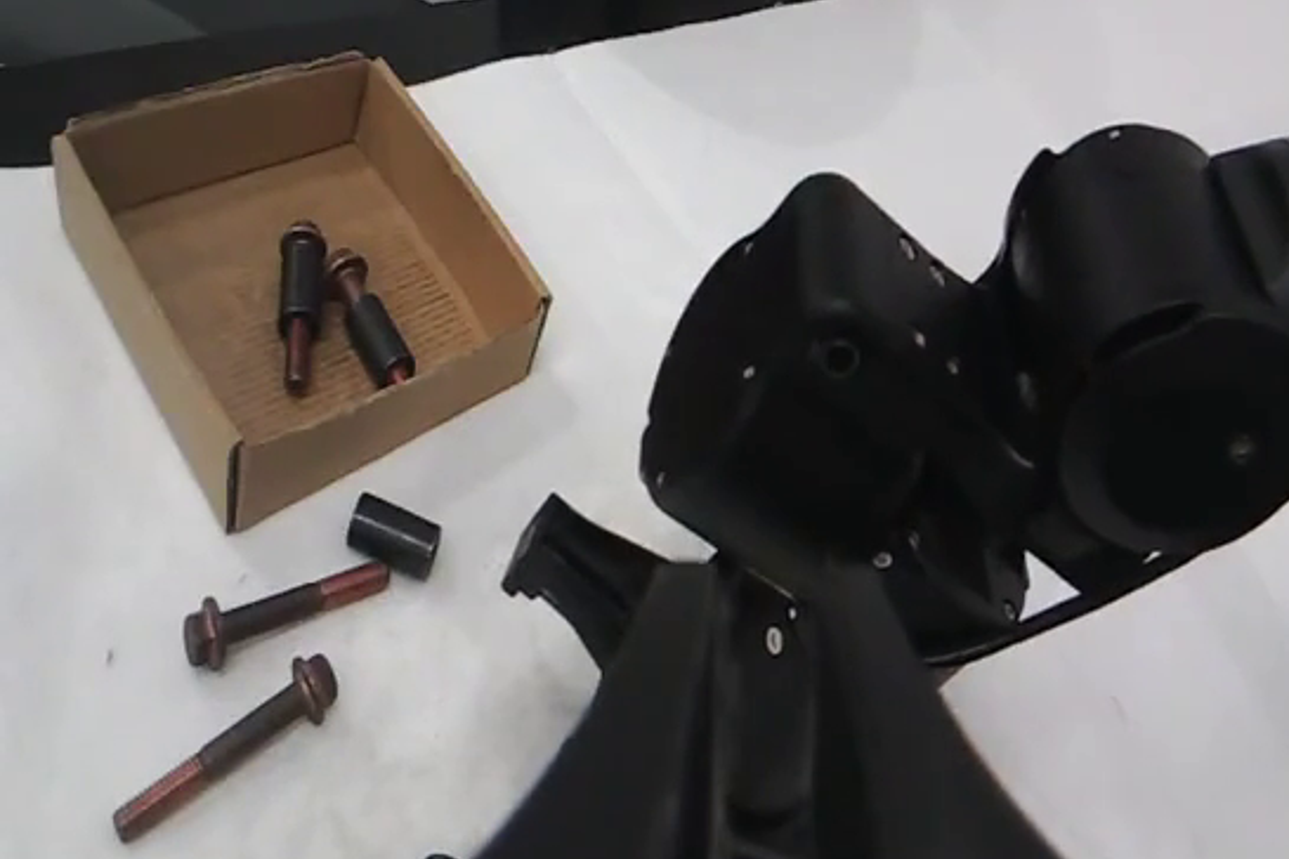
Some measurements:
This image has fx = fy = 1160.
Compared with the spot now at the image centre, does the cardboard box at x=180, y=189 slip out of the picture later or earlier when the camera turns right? earlier
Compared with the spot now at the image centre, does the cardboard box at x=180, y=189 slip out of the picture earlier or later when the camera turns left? later
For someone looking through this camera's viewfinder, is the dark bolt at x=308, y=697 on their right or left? left
